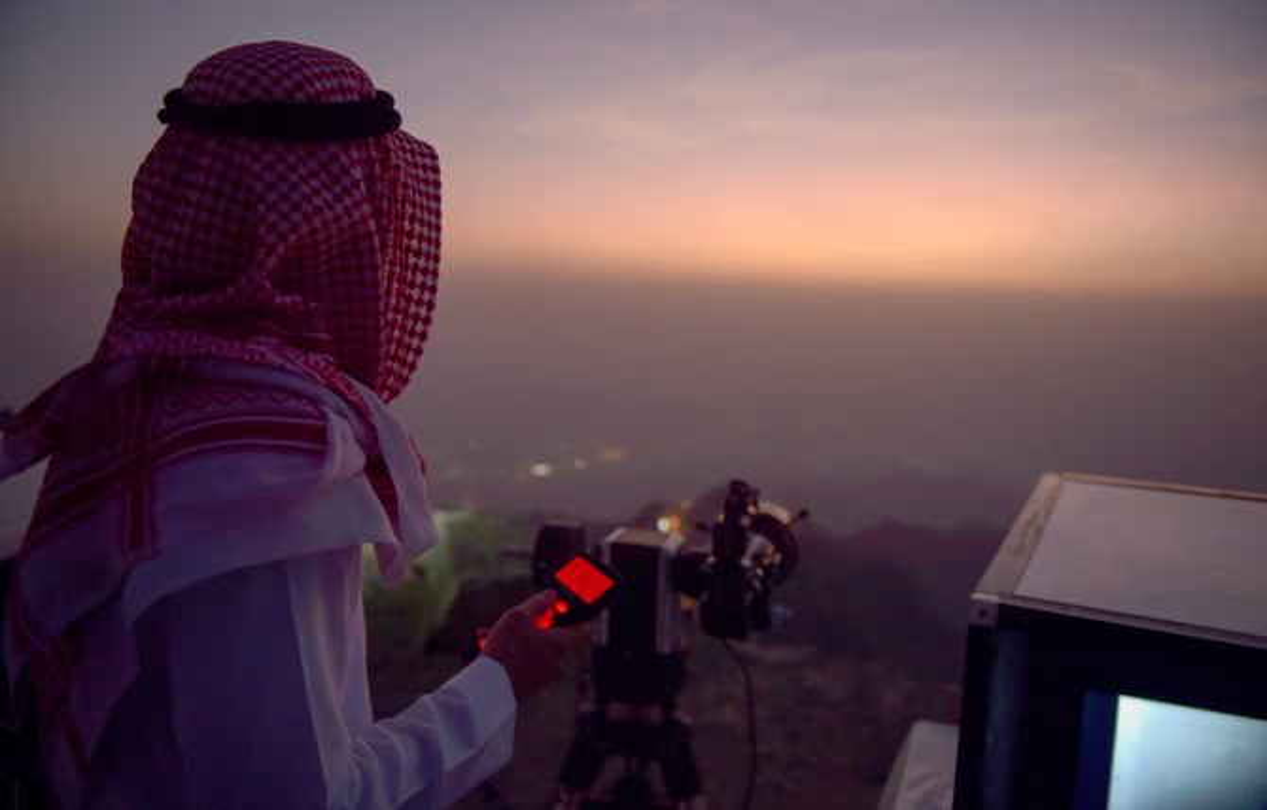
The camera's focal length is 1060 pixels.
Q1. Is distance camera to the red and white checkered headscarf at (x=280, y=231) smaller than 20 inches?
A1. No

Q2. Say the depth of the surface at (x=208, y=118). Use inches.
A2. 36.7 inches

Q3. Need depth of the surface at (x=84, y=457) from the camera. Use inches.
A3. 33.8 inches

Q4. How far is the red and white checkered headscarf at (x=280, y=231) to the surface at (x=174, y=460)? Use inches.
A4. 8.4 inches

